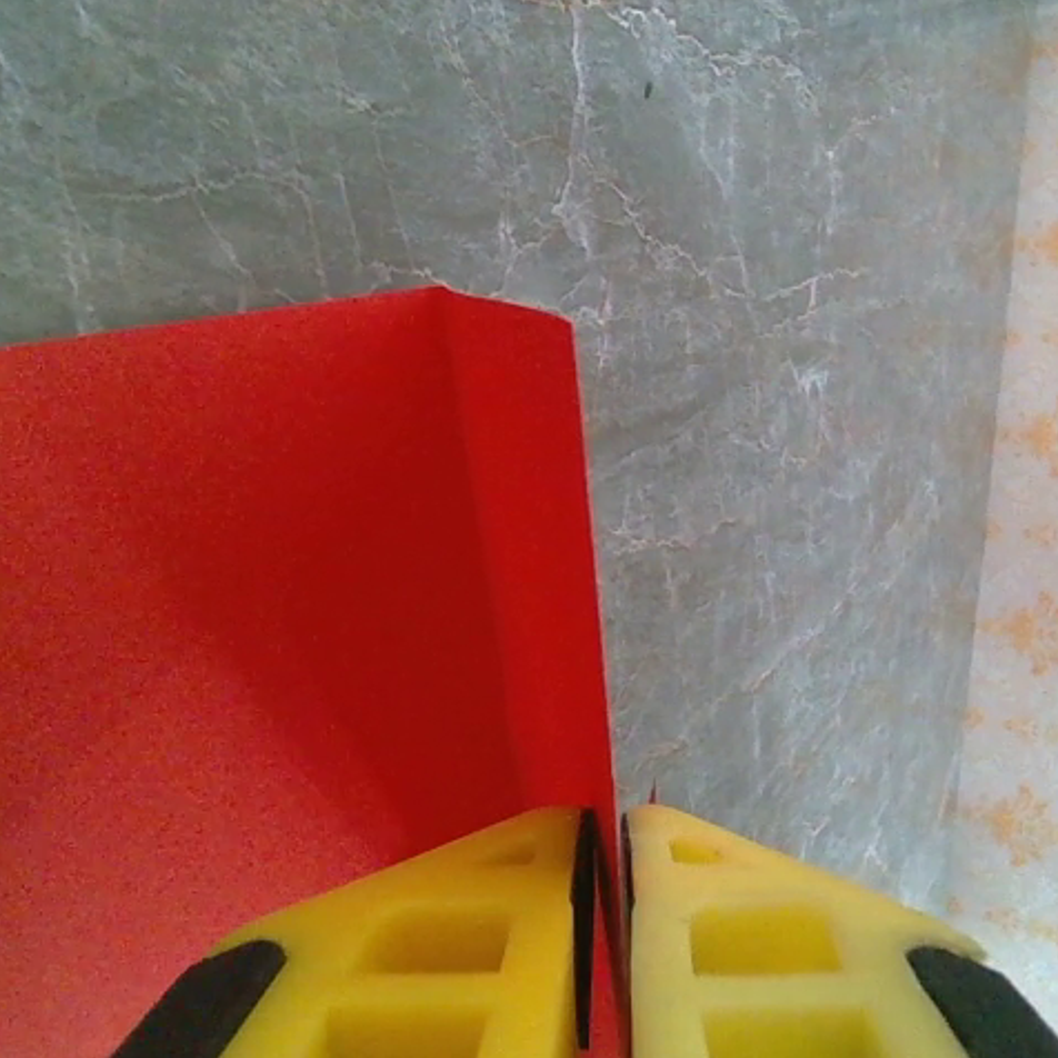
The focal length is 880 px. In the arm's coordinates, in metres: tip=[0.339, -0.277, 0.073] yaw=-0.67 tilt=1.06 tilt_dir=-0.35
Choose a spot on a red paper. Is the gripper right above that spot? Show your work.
Red paper: at (247, 585)
Going straight down, the gripper lands at: (285, 752)
Offset right in the image: about -0.004 m
Offset up in the image: about 0.024 m
Image right, in the arm's axes = (cos(yaw), sin(yaw)) = (cos(-0.67), sin(-0.67)) = (0.784, -0.621)
Image up, in the arm's axes = (-sin(yaw), cos(yaw)) = (0.621, 0.784)
Move = offset right * image right + offset up * image up = -0.004 * (0.784, -0.621) + 0.024 * (0.621, 0.784) = (0.012, 0.021) m
New position = tip + move = (0.339, -0.277) + (0.012, 0.021) = (0.351, -0.256) m
Distance to move = sqrt(0.012^2 + 0.021^2) = 0.024 m
Lined up (within 0.02 m)? 0.024 >= 0.02, so no
